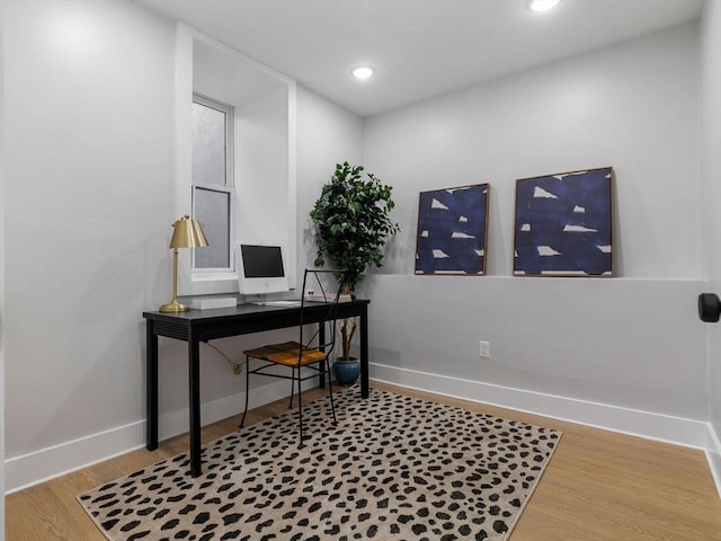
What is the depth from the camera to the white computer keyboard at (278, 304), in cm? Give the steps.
Edges: (257, 303), (300, 303)
Actual span across the line of sight ≈ 29.5 cm
Apparent span = 300 - 257 = 43 px
Focal length ≈ 420 px
Depth = focal length * actual span / apparent span = 420 * 29.5 / 43 = 288.1 cm
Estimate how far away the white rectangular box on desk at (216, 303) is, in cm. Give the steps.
Edges: (189, 305), (237, 302)
Actual span across the line of sight ≈ 29.2 cm
Apparent span = sqrt((237 - 189)^2 + (305 - 302)^2) = 48 px
Depth = focal length * actual span / apparent span = 420 * 29.2 / 48 = 255.5 cm
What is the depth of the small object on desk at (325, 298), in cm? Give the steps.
Edges: (304, 297), (351, 297)
Actual span across the line of sight ≈ 34.5 cm
Apparent span = 351 - 304 = 47 px
Depth = focal length * actual span / apparent span = 420 * 34.5 / 47 = 308.3 cm
